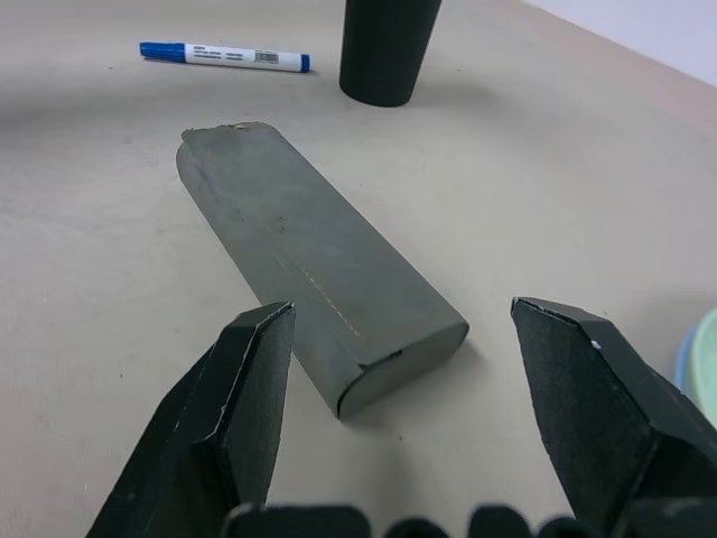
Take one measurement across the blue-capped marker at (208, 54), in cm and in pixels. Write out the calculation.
Real size ~ 12.3 cm
Edges: (140, 49), (309, 63)
Size in pixels = sqrt((309 - 140)**2 + (63 - 49)**2) = 170 px
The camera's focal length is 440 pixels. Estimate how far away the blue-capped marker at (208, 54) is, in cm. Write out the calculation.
Depth = focal length * real size / size in pixels = 440 * 12.3 / 170 = 31.8 cm
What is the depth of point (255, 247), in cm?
17.2
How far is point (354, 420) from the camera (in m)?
0.151
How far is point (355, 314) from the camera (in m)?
0.149
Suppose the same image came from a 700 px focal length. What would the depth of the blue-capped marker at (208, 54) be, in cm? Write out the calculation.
Depth = focal length * real size / size in pixels = 700 * 12.3 / 170 = 50.6 cm
